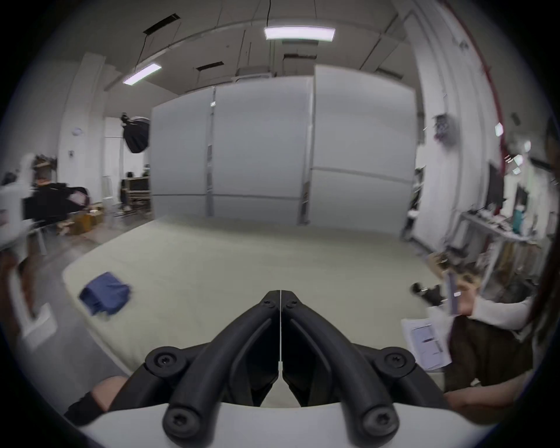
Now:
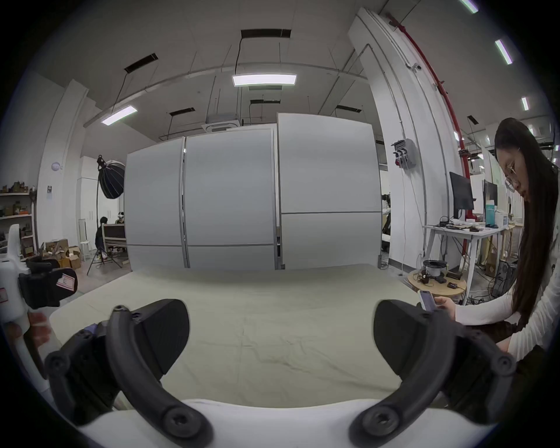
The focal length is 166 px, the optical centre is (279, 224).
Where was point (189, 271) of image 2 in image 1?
[211, 219]
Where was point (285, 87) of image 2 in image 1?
[322, 43]
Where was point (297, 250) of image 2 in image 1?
[324, 208]
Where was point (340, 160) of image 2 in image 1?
[378, 122]
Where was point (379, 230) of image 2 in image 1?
[407, 204]
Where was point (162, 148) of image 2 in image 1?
[189, 99]
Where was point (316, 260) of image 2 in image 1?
[342, 221]
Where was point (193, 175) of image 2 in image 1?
[222, 125]
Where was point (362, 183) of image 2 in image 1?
[398, 150]
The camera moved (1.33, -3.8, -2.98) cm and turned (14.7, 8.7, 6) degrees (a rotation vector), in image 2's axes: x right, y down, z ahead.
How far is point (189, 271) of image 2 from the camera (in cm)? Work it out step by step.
Match in image 1: (211, 219)
Lens distortion: too large to triangulate
Depth by eye ≈ 115.6 cm
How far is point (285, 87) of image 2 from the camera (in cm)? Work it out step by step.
Match in image 1: (322, 43)
Lens distortion: too large to triangulate
Depth by eye ≈ 476.2 cm
